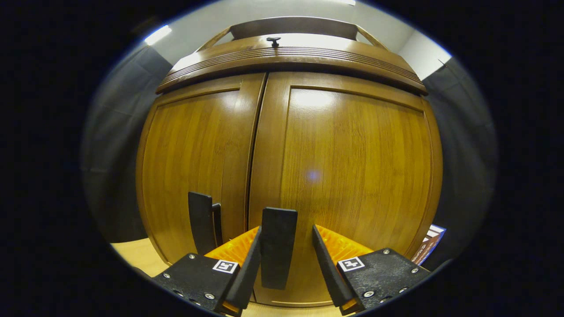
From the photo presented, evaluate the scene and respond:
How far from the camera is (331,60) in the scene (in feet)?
0.49

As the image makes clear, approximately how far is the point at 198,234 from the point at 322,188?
155mm

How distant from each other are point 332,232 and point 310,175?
2.88 inches

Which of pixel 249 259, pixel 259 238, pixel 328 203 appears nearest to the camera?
pixel 249 259

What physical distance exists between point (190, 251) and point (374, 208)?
298 millimetres

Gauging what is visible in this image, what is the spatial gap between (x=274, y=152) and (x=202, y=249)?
0.525 ft

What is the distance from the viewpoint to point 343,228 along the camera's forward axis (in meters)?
0.14

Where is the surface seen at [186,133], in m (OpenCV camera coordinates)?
(-0.147, -0.050, 0.174)

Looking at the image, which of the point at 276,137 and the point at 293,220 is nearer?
the point at 293,220

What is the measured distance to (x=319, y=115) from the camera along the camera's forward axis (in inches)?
6.03

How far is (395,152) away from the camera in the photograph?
0.14 meters

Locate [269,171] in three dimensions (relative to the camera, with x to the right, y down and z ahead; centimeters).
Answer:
(-1.5, 1.2, 15.3)

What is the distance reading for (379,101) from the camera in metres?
0.14

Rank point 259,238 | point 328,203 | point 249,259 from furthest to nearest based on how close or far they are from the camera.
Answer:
point 328,203 → point 259,238 → point 249,259

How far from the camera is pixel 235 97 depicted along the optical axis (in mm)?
169

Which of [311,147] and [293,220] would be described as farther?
[311,147]

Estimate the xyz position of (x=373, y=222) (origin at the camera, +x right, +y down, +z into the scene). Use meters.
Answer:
(0.109, 0.083, 0.131)

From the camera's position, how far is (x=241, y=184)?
156 millimetres

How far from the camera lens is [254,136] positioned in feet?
0.53

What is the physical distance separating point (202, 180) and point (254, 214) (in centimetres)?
8.7

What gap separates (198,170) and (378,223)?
0.809 ft

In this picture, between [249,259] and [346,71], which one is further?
[346,71]

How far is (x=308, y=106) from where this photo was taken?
0.511 ft
